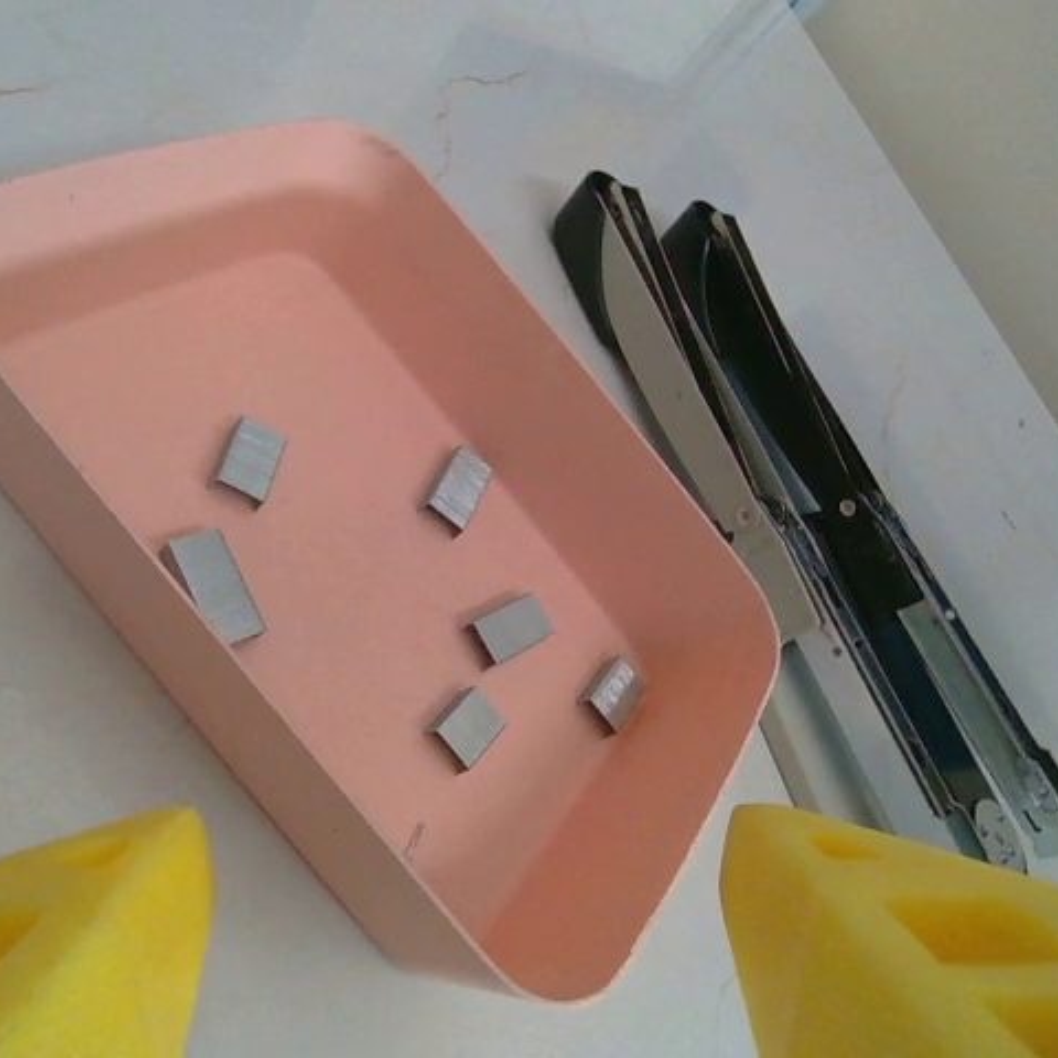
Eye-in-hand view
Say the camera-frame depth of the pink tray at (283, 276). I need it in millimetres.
241 mm
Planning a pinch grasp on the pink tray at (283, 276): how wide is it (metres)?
0.180 m
